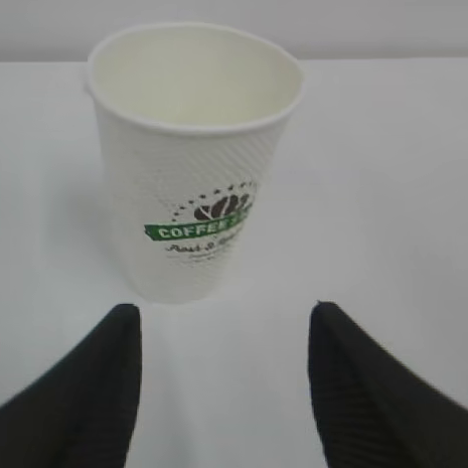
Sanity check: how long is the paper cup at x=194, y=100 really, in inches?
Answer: Best guess, 4.5 in.
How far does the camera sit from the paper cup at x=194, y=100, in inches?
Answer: 9.5 in, roughly.
